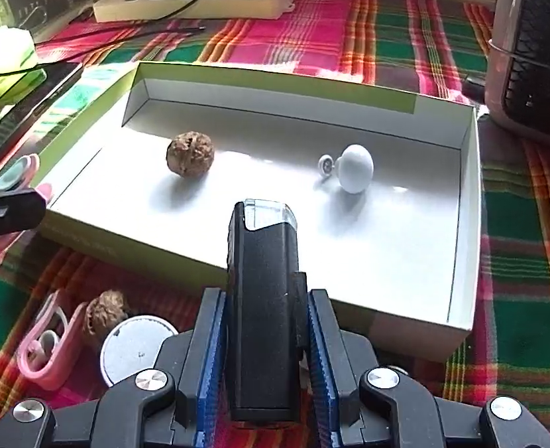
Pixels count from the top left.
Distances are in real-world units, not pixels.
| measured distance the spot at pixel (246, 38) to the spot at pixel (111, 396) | 0.365 metres |
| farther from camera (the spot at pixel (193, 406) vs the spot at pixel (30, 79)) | the spot at pixel (30, 79) |
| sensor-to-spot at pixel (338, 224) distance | 0.213 metres |
